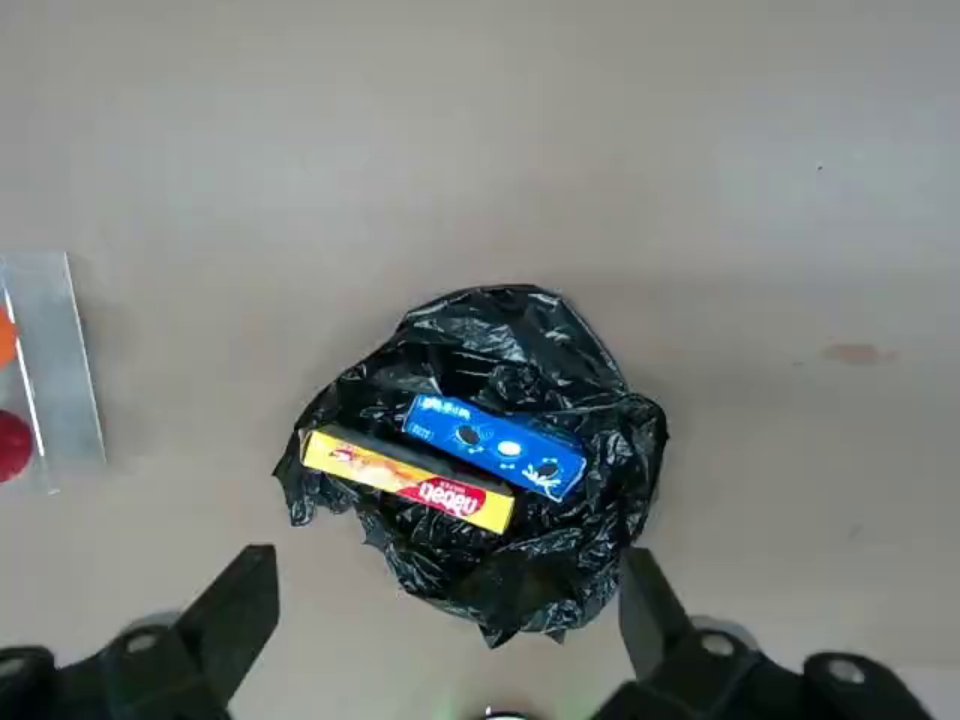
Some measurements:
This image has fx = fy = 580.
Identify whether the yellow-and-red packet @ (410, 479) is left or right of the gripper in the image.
Left
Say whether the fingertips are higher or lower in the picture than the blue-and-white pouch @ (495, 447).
Lower
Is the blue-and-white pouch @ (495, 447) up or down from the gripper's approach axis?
Down
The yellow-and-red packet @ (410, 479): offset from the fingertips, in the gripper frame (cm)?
Left by 6.5cm, down by 9.9cm and forward by 37.0cm
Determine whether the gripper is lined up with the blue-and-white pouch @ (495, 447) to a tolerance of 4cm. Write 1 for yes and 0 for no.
0
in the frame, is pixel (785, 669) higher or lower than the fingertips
Lower
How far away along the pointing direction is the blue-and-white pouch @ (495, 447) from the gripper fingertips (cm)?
~40.2cm
